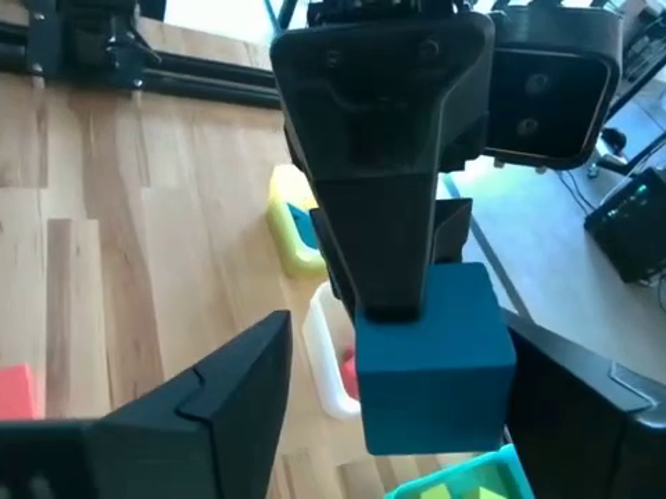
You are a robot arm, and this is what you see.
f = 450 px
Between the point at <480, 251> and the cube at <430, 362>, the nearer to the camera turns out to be the cube at <430, 362>.
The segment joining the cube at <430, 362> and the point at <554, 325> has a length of 88.8 inches.
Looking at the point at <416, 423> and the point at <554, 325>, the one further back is the point at <554, 325>.
